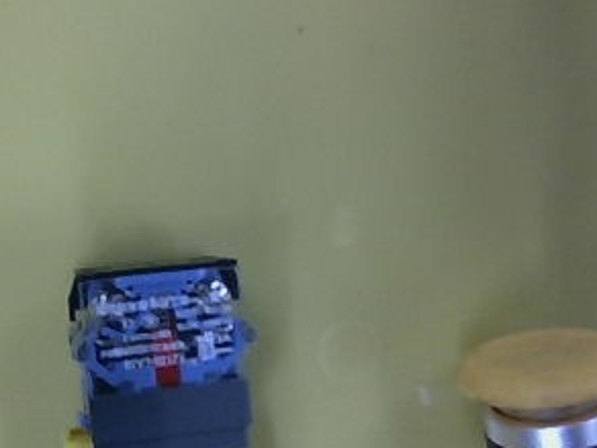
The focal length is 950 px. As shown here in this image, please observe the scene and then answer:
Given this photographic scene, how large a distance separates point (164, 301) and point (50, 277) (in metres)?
0.034

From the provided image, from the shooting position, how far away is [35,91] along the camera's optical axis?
0.202 metres

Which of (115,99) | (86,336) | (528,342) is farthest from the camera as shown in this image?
(528,342)

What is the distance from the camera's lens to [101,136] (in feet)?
0.677

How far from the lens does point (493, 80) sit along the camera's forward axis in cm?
23.1

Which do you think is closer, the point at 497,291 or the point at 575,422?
the point at 575,422

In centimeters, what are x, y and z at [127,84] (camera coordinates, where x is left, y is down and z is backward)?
(3.7, -3.1, -20.8)

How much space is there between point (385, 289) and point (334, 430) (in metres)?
0.035

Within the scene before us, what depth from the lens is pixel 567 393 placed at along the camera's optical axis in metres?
0.210

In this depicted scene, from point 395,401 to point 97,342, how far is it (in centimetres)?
7.9

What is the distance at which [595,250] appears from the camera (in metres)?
0.240

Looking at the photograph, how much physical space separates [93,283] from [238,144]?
5.1 cm

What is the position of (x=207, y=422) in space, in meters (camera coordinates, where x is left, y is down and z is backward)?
(0.018, 0.039, -0.187)

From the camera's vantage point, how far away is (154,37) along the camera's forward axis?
209 millimetres

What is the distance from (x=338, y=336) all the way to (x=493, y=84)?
0.069m

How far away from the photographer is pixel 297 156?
219 millimetres

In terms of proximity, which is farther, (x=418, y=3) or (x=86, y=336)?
(x=418, y=3)

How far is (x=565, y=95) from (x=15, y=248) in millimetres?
133

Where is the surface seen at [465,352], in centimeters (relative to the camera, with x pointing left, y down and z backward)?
(-3.9, 3.1, -23.2)

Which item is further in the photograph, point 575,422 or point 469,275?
point 469,275

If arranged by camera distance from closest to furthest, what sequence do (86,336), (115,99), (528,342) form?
(86,336) → (115,99) → (528,342)

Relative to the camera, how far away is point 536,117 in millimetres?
234

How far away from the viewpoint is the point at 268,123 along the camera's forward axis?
8.53 inches
